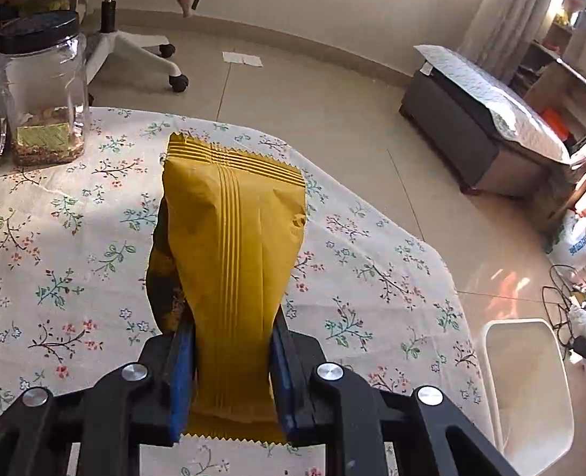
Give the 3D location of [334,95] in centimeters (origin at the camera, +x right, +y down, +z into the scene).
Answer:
(18.5, -57.6, 126.6)

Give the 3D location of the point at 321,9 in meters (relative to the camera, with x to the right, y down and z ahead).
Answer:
(0.194, -1.118, 1.360)

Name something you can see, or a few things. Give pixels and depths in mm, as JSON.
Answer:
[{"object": "floral tablecloth", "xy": [24, 261], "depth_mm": 217}, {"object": "yellow snack wrapper", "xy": [234, 250], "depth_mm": 97}]

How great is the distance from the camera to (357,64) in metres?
1.585

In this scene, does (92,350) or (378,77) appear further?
(378,77)

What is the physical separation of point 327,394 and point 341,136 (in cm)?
105.6

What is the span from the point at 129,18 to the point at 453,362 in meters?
1.827

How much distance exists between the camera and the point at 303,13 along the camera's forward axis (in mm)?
1374

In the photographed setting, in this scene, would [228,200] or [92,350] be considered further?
[92,350]

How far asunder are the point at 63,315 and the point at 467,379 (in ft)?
1.217

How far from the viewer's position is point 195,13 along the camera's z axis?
132.3 cm

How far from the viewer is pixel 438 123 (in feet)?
3.871

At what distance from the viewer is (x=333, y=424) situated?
66 millimetres

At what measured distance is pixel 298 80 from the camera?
1.263 meters

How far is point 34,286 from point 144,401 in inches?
8.96

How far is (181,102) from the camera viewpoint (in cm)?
90.6

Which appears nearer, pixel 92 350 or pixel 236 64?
pixel 92 350

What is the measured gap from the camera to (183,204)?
9.9 centimetres
